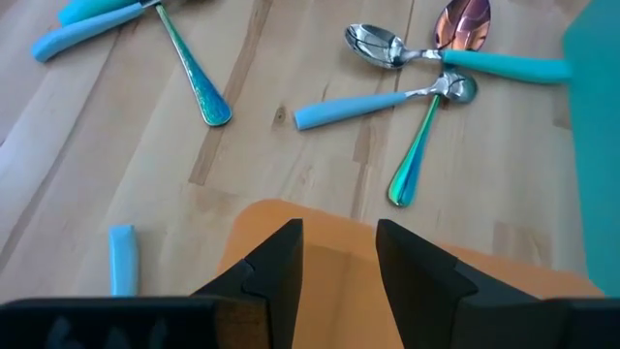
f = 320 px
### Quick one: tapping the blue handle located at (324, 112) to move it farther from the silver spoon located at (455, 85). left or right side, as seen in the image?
Right.

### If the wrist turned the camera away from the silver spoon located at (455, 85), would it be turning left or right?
Left.

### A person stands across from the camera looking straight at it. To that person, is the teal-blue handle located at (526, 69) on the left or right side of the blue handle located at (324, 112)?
Left.

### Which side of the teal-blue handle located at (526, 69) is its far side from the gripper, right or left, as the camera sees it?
Right.

